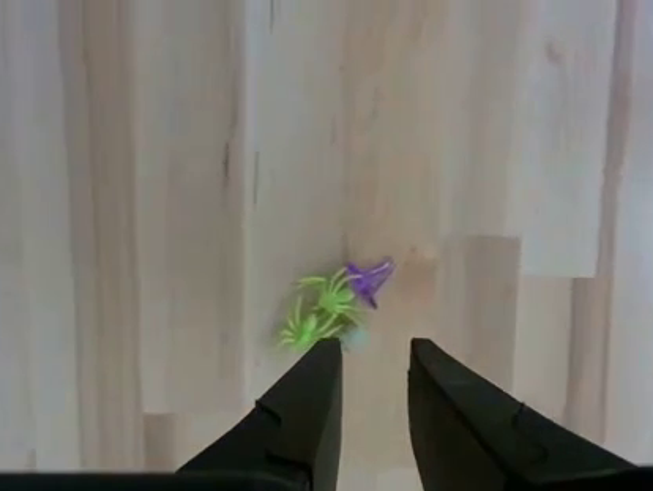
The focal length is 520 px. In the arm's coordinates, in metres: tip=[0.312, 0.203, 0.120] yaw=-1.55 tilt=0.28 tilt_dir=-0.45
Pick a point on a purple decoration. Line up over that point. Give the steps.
Purple decoration: pixel (368, 278)
Spot straight below the gripper: (325, 293)
Offset right in the image ≈ 0.021 m
Offset up in the image ≈ 0.006 m
Image right, in the arm's axes = (cos(yaw), sin(yaw)) = (cos(-1.55), sin(-1.55)) = (0.021, -1.000)
Image up, in the arm's axes = (-sin(yaw), cos(yaw)) = (1.000, 0.021)
Move = offset right × image right + offset up × image up = 0.021 × (0.021, -1.000) + 0.006 × (1.000, 0.021) = (0.006, -0.021) m
Target = tip + move = (0.312, 0.203) + (0.006, -0.021) = (0.318, 0.182) m
Distance to move = √(0.006² + (-0.021)²) = 0.022 m
Lined up to begin with (within 0.02 m)? 0.022 ≥ 0.02, so no
